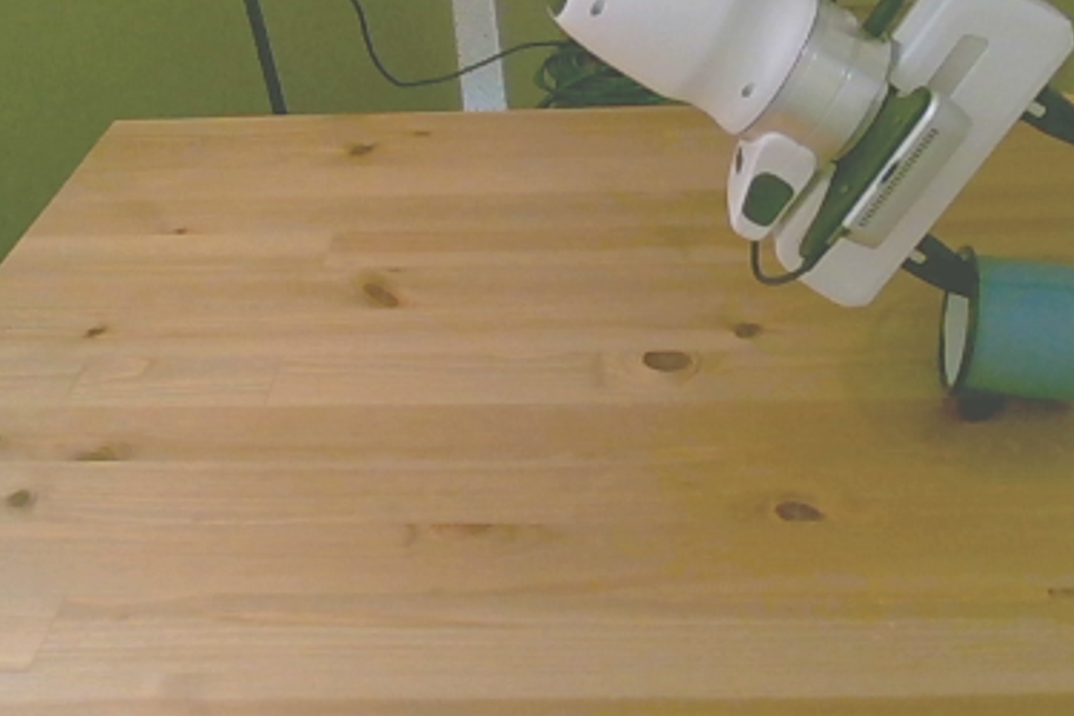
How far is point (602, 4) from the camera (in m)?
0.555
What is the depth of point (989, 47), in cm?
57.5
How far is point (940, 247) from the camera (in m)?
0.636
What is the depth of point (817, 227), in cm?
63.1
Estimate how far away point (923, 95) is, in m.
0.592
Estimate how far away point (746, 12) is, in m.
0.560
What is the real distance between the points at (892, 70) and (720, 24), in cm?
9.9
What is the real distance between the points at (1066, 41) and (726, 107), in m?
0.176
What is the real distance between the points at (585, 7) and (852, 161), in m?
0.165
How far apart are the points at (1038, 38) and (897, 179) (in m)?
0.102
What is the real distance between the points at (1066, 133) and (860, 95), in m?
0.122
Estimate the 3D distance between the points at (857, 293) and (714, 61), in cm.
17.3
